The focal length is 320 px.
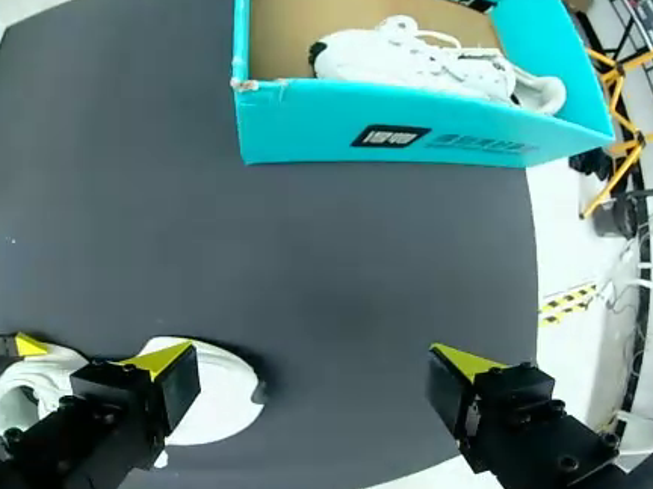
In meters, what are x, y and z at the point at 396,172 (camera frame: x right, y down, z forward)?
(0.078, -0.079, 0.342)

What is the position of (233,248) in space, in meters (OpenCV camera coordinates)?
(-0.090, 0.004, 0.300)

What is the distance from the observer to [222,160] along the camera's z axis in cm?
30.0

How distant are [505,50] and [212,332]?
565mm

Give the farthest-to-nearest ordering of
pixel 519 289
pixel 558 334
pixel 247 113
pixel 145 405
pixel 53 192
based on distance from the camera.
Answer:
1. pixel 558 334
2. pixel 519 289
3. pixel 53 192
4. pixel 247 113
5. pixel 145 405

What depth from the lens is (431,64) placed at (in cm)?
25.4

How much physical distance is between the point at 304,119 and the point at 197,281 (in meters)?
0.18

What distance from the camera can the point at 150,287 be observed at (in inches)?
11.01

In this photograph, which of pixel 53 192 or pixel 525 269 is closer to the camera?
pixel 53 192

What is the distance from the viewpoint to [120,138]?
274 mm

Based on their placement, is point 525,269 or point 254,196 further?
point 525,269

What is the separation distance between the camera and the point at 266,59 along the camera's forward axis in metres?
0.30

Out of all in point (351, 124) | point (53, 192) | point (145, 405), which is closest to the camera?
point (145, 405)

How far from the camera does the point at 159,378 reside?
78 mm

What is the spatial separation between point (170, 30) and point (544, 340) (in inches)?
74.54

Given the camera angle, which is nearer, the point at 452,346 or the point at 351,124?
the point at 351,124

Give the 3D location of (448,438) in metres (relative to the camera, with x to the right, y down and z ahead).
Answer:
(0.167, 0.264, 0.354)

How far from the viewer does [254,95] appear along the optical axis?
0.17 m

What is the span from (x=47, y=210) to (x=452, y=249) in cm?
46.7

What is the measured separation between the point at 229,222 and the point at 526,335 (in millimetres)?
424

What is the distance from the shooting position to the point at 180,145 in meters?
0.29

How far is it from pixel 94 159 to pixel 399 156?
326 millimetres

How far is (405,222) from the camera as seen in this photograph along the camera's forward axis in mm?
342
